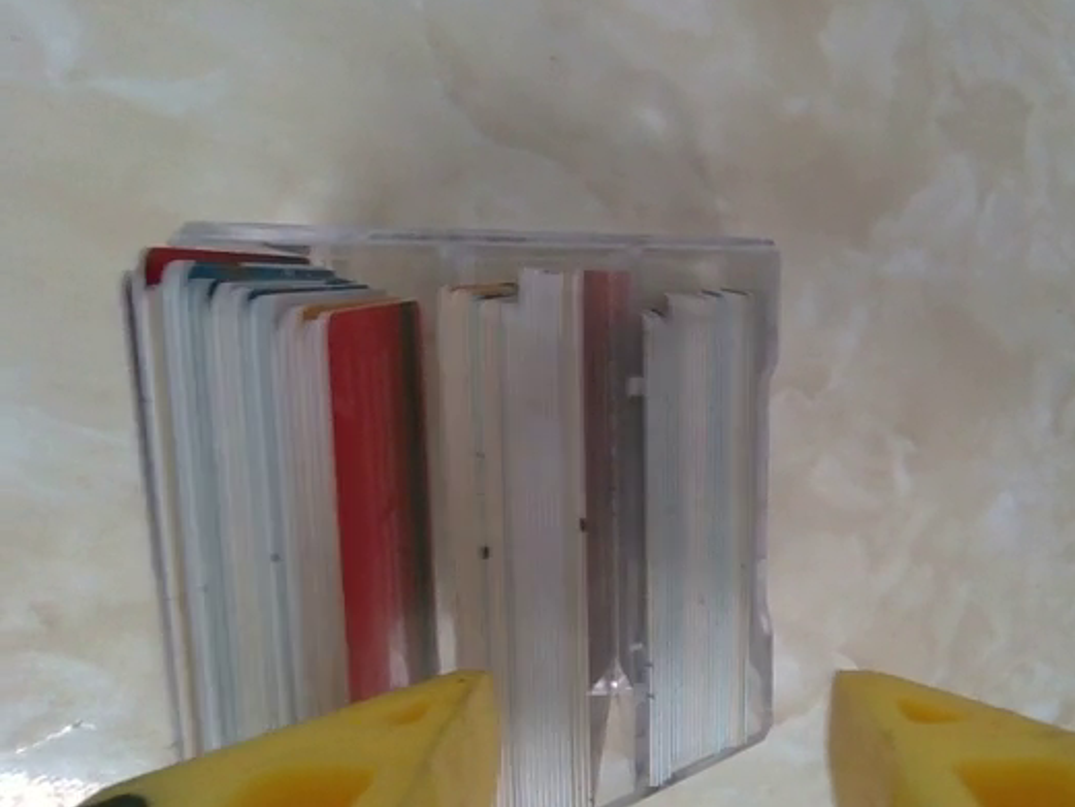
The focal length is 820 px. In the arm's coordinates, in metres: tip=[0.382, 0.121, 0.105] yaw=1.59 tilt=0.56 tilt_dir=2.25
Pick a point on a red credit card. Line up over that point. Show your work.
Red credit card: at (372, 341)
Going straight down, the gripper lands at: (464, 515)
Error right in the image ~ -0.027 m
Error up in the image ~ 0.042 m
Image right, in the arm's axes = (cos(yaw), sin(yaw)) = (cos(1.59), sin(1.59)) = (-0.019, 1.000)
Image up, in the arm's axes = (-sin(yaw), cos(yaw)) = (-1.000, -0.019)
Move = error right * image right + error up * image up = -0.027 * (-0.019, 1.000) + 0.042 * (-1.000, -0.019) = (-0.041, -0.028) m
Goal = tip + move = (0.382, 0.121) + (-0.041, -0.028) = (0.341, 0.093) m
Length of the move = sqrt((-0.041)**2 + (-0.028)**2) = 0.050 m
Lined up to begin with (within 0.02 m)? 0.050 >= 0.02, so no
